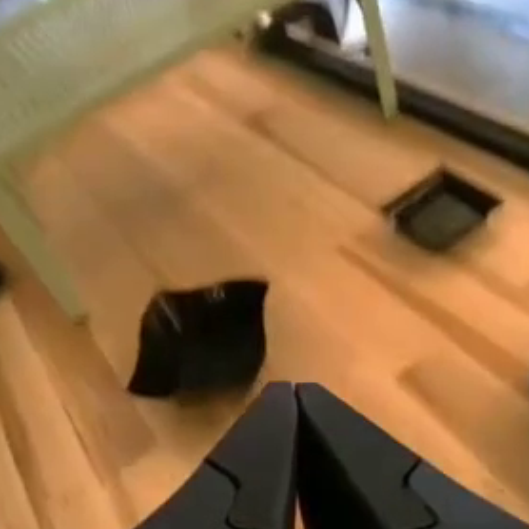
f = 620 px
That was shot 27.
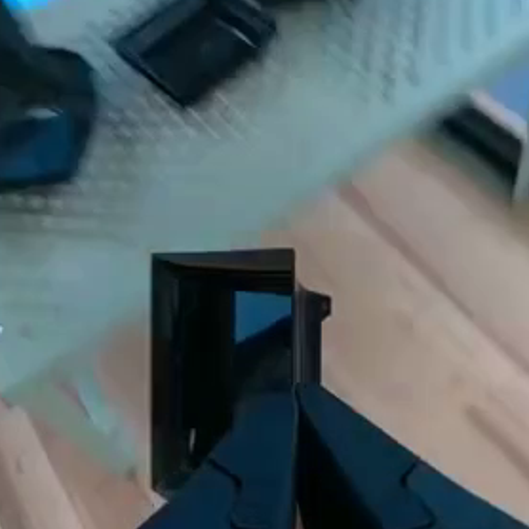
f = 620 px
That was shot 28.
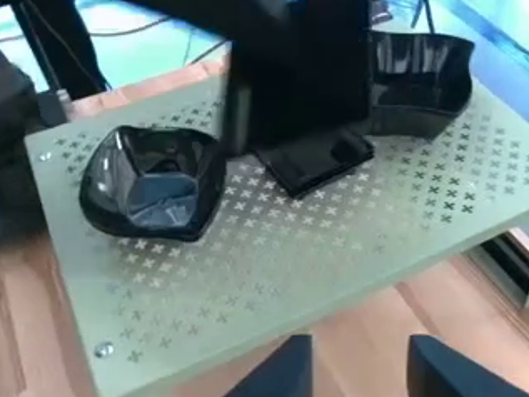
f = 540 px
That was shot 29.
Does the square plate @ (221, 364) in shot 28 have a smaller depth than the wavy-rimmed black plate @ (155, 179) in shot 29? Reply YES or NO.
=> YES
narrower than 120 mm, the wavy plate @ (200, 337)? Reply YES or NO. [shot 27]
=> YES
